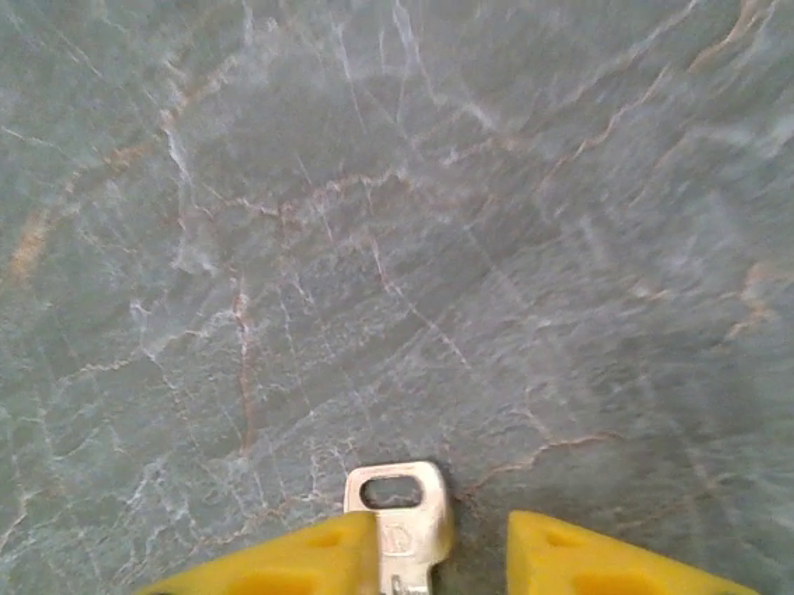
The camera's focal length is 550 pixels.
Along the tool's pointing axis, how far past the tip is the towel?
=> not in the image
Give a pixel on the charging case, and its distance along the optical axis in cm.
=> not visible
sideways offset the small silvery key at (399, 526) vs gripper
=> 0.9 cm to the left
